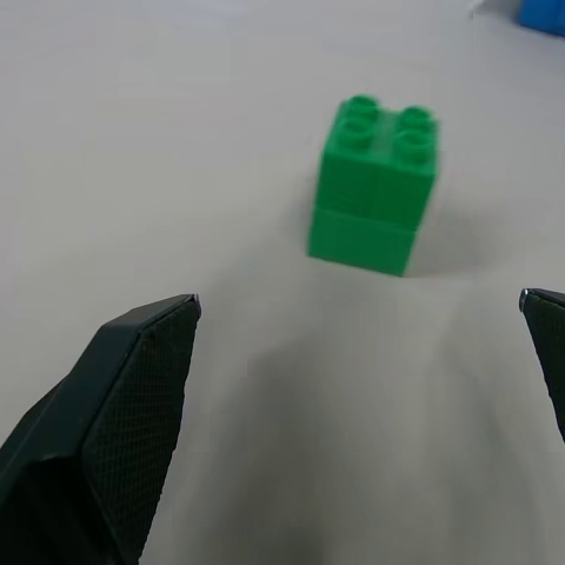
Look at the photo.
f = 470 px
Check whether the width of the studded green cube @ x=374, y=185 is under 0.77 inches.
Nope.
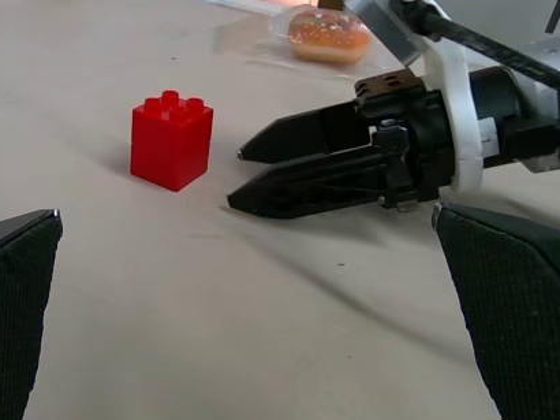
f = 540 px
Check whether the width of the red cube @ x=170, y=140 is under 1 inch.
Nope.
